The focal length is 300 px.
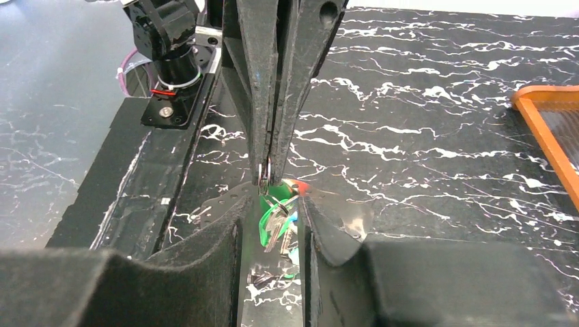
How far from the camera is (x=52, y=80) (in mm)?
482

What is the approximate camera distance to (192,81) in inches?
17.89

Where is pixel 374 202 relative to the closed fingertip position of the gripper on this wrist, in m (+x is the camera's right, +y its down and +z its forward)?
(0.110, 0.026, 0.209)

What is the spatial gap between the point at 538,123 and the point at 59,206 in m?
0.63

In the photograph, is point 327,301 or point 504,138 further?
point 504,138

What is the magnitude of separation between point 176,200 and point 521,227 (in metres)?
0.41

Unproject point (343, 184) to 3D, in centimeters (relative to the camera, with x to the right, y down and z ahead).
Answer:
(6.6, 2.3, 37.2)

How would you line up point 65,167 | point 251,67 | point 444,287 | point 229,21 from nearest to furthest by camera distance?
1. point 444,287
2. point 251,67
3. point 229,21
4. point 65,167

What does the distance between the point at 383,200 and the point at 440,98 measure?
0.22 m

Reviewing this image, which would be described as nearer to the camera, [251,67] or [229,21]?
[251,67]

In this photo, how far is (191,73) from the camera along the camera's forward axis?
1.464ft

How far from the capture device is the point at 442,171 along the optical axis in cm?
38.5

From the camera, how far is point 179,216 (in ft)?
1.13

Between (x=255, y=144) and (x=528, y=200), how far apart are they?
38.9 cm

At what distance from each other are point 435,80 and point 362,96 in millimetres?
133

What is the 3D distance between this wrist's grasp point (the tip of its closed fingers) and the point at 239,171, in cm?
24.0

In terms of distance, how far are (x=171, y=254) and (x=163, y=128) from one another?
1.276ft

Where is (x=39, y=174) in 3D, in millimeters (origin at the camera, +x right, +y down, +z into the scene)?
(-322, 11, 377)

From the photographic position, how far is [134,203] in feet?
1.17

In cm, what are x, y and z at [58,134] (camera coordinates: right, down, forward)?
(-32.9, -4.6, 41.6)

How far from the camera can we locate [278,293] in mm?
299

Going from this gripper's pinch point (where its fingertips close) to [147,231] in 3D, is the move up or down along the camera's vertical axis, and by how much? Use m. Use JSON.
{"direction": "down", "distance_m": 0.056}

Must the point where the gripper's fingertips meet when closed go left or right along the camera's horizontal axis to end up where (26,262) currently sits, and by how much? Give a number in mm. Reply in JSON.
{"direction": "left", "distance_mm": 21}

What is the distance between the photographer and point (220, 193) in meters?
0.37

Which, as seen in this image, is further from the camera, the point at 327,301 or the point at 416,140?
the point at 416,140

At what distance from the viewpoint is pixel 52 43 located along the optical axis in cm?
54.1

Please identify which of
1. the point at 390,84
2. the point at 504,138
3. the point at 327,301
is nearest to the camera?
the point at 327,301
